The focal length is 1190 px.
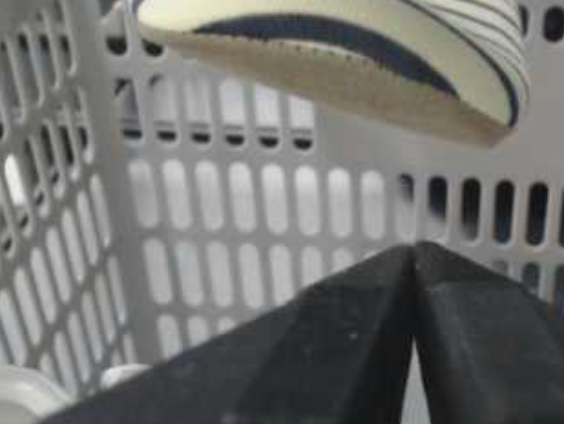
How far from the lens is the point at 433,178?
1.567 feet

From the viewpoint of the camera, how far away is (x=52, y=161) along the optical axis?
458mm

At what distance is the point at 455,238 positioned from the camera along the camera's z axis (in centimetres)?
48.2

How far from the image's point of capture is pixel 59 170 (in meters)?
0.460

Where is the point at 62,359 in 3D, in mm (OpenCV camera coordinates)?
(-83, 56, 462)

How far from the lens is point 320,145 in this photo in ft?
1.559

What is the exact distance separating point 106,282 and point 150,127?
66 mm

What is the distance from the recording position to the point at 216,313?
0.524 meters

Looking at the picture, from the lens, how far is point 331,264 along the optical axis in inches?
19.78

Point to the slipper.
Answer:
[327,8]

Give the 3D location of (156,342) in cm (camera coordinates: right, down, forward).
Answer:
(-5.5, 5.8, 53.2)

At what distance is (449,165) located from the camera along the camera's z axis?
0.465 metres
